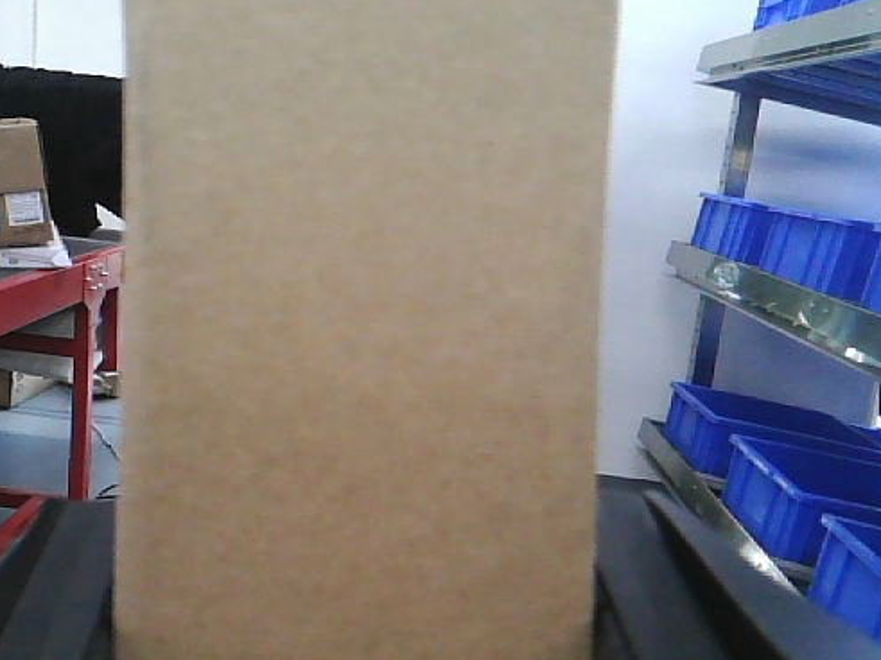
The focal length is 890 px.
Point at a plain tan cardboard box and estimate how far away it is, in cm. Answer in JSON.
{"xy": [368, 343], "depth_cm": 8.1}
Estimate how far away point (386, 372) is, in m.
0.081
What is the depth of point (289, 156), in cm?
8.0
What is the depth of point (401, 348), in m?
0.081
